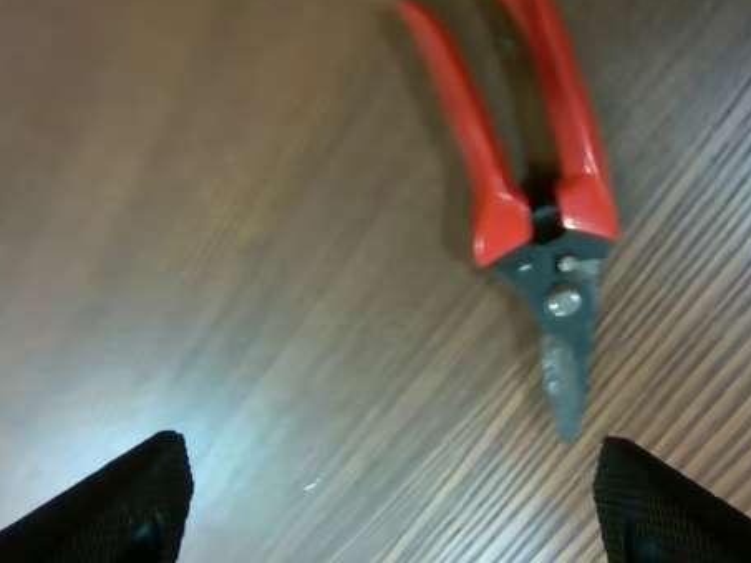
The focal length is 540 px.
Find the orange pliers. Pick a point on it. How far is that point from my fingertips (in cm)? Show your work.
Where the fingertips would meet: at (390, 460), depth ≈ 9.5 cm
Orange pliers: at (546, 232), depth ≈ 19.1 cm
Forward = object depth - fingertip depth = 19.1 - 9.5 = 9.6 cm
Right of the fingertips ≈ 5.5 cm
Down from the fingertips ≈ -4.6 cm
Straight-line distance = √(forward² + right² + down²) = √(9.6² + 5.5² + (-4.6)²) = 12.0 cm
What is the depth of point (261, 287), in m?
0.217
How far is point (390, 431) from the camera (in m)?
0.225
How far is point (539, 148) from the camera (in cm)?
19.6
